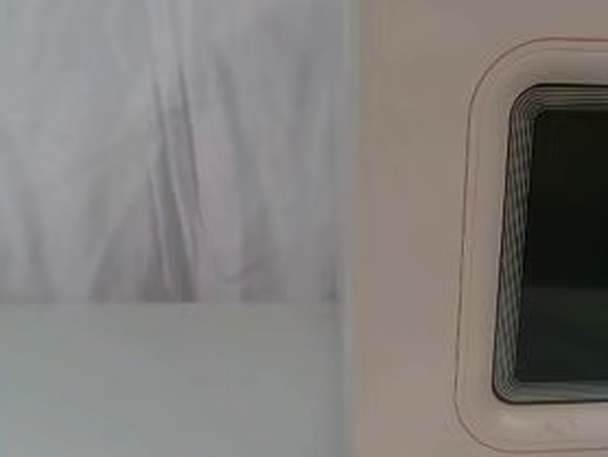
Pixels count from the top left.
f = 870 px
[request] Tell me which of the point at <326, 151> and the point at <27, 377> is more distant from the lens.
[reply] I think the point at <326, 151>.
[request] Give me the range from the camera to the white cloth seen at <14, 79>.
[reply] 26.0 inches.
[request] Depth check: which is nearer the camera, the point at <486, 294> or the point at <132, 158>?
[reply] The point at <486, 294>, it seems.
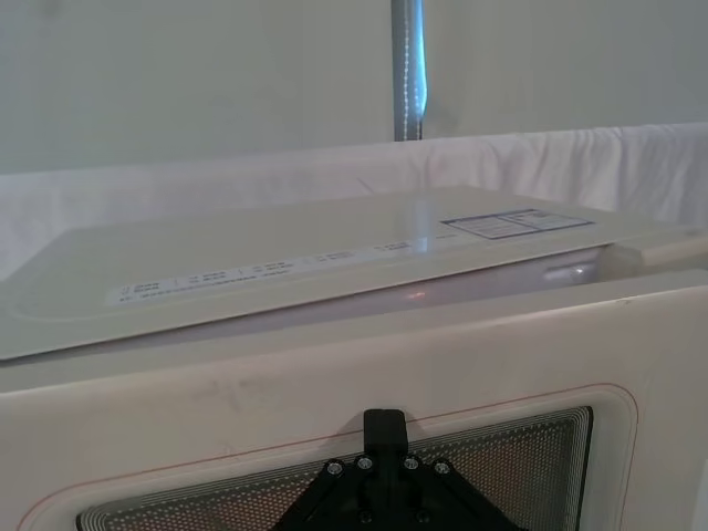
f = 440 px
[request] Tell me which of the door seen at <333, 365> and the grey pole seen at <408, 66> is more distant from the lens.
[reply] I think the grey pole.
[request] Give me the range from the camera to the point at <688, 37>.
[reply] 37.5 inches.
[request] Depth check: which is nearer the camera, the point at <105, 169> or the point at <355, 376>?
[reply] The point at <355, 376>, it seems.
